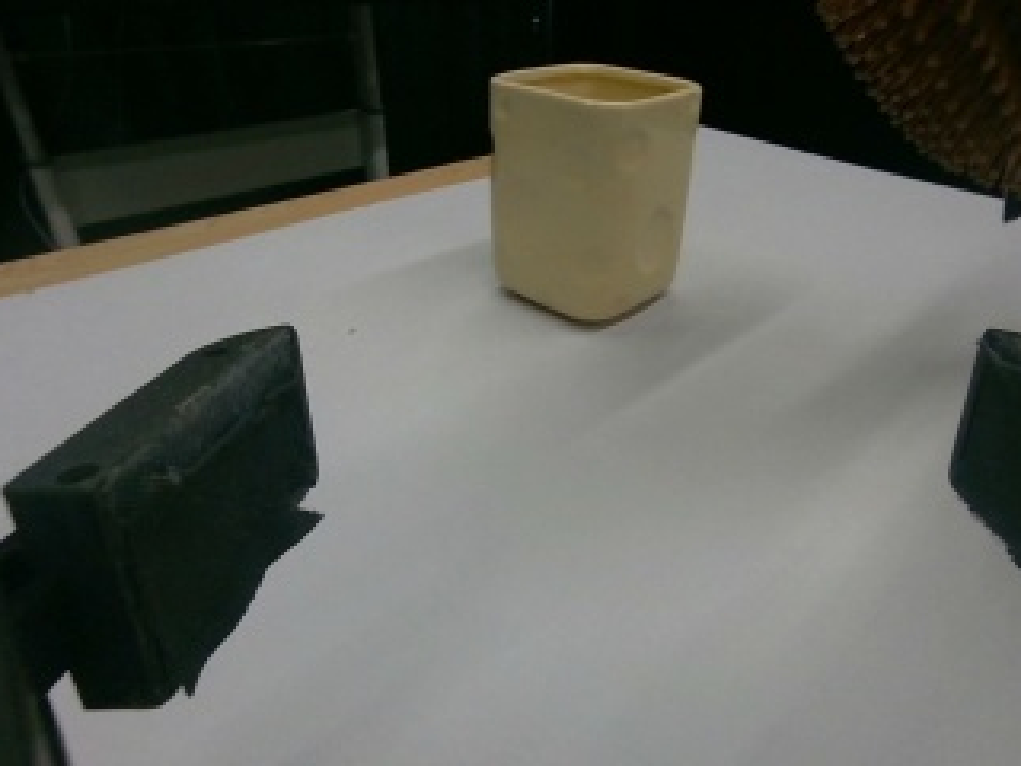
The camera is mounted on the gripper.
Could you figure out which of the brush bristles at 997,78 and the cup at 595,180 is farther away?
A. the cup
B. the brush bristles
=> A. the cup
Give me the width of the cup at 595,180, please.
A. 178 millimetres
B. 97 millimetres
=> B. 97 millimetres
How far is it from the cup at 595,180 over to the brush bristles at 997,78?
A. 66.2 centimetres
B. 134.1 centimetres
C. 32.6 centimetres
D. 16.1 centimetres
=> D. 16.1 centimetres
